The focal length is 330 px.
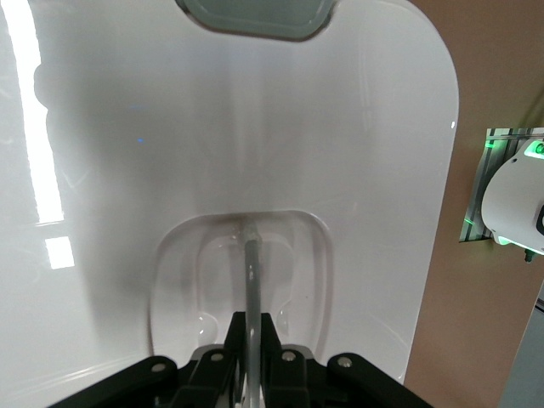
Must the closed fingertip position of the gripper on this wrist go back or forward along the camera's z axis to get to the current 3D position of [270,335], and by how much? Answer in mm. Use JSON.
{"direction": "back", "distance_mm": 26}

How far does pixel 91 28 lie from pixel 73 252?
0.117 m

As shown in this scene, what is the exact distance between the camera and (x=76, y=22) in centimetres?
15.5

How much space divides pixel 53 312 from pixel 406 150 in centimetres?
28.0

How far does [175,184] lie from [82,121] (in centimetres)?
5.8

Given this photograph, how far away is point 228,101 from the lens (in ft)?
0.639

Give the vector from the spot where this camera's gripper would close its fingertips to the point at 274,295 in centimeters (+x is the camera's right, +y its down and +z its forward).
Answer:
(1.0, 0.3, 8.0)

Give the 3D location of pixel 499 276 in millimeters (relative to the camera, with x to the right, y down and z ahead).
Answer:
(432, 133, 627)

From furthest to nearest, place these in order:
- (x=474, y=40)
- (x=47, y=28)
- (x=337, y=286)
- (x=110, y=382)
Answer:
(x=474, y=40), (x=337, y=286), (x=47, y=28), (x=110, y=382)

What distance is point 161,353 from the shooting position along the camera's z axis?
0.211 meters

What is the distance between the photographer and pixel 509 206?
0.492m

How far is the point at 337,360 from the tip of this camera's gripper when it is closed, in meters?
0.062

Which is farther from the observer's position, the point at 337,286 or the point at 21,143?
the point at 337,286

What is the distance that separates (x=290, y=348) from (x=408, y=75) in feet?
0.746

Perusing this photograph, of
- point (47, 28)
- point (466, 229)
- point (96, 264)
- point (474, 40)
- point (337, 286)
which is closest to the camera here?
point (47, 28)

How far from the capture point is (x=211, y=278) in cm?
20.8

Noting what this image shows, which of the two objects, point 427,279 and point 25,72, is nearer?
point 25,72

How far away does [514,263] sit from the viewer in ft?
2.063

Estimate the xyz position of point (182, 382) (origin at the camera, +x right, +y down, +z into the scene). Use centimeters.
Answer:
(-3.1, 5.9, 11.1)

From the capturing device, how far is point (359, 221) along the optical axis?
0.276 metres

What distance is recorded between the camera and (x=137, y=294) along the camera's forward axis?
20.3 cm

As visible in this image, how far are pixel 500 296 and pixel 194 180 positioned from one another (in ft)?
2.298

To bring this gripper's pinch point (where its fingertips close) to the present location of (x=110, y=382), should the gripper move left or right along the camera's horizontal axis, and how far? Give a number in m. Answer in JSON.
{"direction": "left", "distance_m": 0.040}

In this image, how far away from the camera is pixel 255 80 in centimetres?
19.8

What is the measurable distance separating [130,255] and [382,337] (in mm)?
268

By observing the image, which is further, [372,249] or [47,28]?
[372,249]

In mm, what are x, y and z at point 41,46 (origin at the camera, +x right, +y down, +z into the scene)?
(-109, -75, 153)
